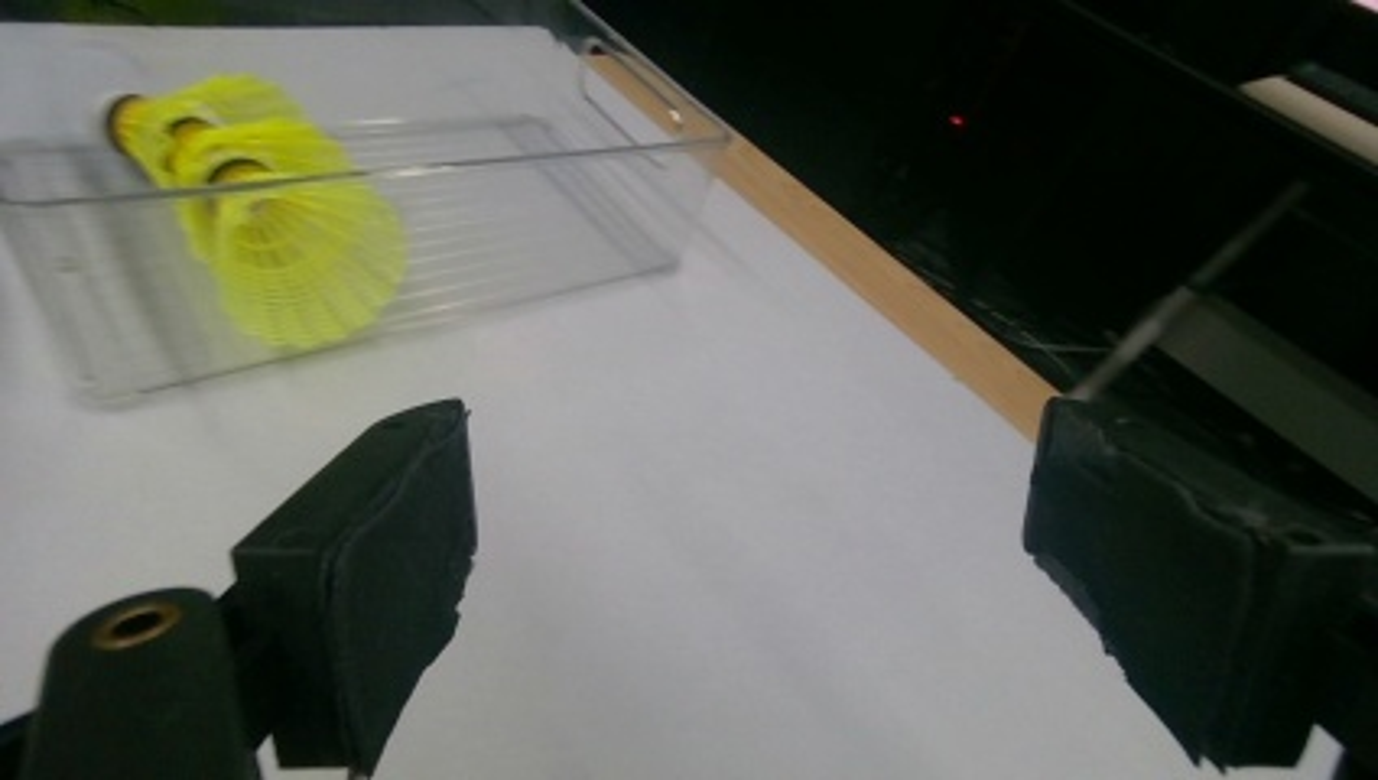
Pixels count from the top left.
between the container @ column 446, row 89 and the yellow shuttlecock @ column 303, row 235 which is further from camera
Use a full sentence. Comparing how far the container @ column 446, row 89 and the yellow shuttlecock @ column 303, row 235 are from the camera, the farther is the container.
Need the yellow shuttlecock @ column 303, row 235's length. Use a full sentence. Taking its longest dimension, the yellow shuttlecock @ column 303, row 235 measures about 82mm.
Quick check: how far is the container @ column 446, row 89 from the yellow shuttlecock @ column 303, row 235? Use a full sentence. The distance from the container @ column 446, row 89 to the yellow shuttlecock @ column 303, row 235 is 206mm.
